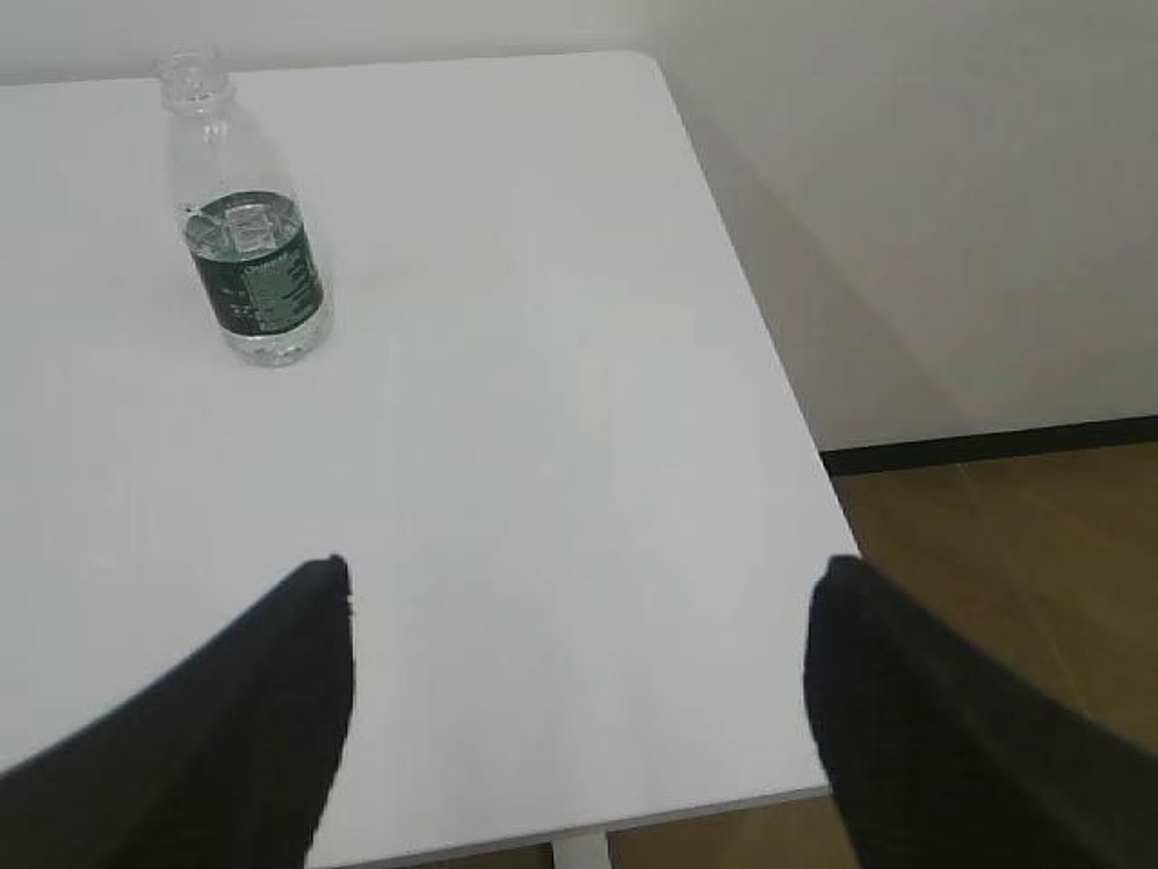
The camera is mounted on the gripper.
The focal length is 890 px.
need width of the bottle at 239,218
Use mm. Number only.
58
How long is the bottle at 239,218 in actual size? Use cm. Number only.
17.3
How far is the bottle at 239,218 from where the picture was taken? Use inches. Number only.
17.4
